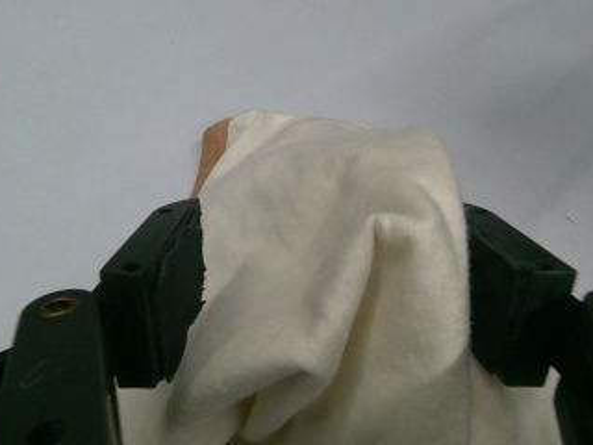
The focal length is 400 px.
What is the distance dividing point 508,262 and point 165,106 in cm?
18.0

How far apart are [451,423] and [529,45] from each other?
11.62 inches

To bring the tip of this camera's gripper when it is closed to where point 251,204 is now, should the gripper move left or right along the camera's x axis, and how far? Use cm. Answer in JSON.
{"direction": "left", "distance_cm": 2.1}

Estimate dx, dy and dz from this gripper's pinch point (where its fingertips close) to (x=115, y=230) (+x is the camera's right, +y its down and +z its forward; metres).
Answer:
(-0.080, -0.004, 0.046)

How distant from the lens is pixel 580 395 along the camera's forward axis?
0.06 metres

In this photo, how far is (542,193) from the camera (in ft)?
0.66

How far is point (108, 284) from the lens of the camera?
0.07 meters

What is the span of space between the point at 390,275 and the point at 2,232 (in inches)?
6.00

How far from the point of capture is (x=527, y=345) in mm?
73

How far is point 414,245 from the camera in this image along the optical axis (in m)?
0.07

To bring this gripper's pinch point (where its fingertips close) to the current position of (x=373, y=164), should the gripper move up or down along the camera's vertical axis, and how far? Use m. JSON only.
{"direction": "up", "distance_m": 0.022}

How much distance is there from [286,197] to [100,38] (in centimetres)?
19.5

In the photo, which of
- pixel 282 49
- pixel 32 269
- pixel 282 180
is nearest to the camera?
pixel 282 180

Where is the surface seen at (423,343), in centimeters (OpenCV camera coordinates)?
(2.3, 2.2, 7.3)

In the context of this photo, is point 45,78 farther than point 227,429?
Yes

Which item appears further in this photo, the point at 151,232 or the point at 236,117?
the point at 236,117

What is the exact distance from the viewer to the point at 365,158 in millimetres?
104

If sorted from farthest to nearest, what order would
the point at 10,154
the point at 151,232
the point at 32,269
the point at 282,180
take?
1. the point at 10,154
2. the point at 32,269
3. the point at 282,180
4. the point at 151,232

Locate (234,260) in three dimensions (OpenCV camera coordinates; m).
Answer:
(-0.016, 0.010, 0.106)

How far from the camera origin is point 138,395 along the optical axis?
0.366 ft

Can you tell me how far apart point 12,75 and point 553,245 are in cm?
27.7

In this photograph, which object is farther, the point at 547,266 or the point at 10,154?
the point at 10,154

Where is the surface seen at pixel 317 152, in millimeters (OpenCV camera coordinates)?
(6, -18, 106)

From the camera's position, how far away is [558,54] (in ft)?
0.92

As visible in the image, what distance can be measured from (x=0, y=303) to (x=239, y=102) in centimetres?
13.8

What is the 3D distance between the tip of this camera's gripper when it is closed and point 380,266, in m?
0.04

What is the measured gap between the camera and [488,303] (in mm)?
77
